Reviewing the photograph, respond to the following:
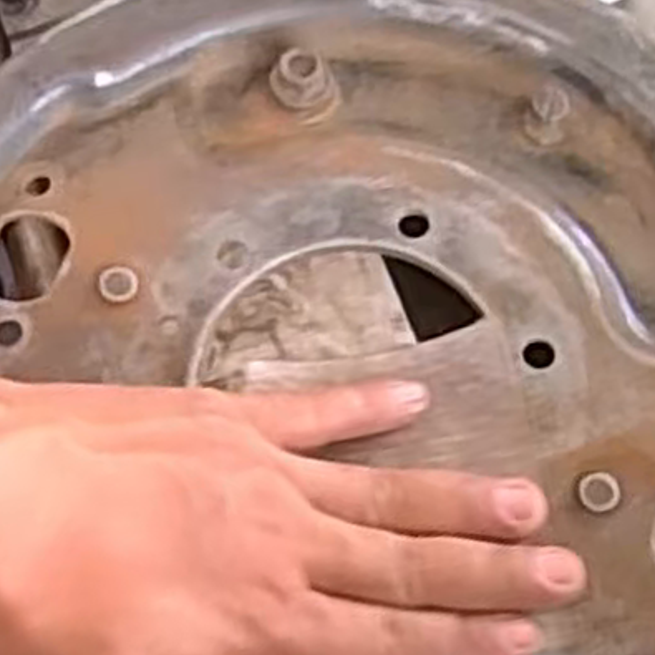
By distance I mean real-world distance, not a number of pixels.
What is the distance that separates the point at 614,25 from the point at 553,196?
0.188 ft

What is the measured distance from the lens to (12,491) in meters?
0.29

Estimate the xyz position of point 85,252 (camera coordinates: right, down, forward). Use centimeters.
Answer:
(-7.5, -2.3, 39.2)

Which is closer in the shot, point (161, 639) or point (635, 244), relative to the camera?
point (161, 639)

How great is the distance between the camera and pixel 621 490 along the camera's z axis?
35.8 cm

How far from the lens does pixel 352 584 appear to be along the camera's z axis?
328 mm

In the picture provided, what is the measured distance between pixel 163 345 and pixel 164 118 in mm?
80

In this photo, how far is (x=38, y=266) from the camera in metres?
0.40

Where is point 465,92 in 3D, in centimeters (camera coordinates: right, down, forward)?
(4.5, -7.7, 41.2)

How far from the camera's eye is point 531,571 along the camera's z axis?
338mm

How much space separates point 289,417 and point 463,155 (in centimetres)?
11.2

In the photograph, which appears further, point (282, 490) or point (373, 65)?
point (373, 65)

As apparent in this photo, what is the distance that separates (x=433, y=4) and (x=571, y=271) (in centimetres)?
9.9

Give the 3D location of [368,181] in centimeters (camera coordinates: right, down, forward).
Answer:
(1.3, -4.6, 39.7)

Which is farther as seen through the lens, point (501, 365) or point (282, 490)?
point (501, 365)

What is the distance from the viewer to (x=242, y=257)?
0.39 metres

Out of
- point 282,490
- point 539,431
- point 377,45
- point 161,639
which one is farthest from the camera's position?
point 377,45

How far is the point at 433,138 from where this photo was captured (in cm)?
40.6

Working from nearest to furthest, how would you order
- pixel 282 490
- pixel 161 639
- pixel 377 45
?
pixel 161 639, pixel 282 490, pixel 377 45

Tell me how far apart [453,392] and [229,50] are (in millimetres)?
136

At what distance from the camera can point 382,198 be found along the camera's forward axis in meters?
0.40

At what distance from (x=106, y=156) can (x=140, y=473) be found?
0.449ft

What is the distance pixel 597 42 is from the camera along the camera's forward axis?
396 millimetres
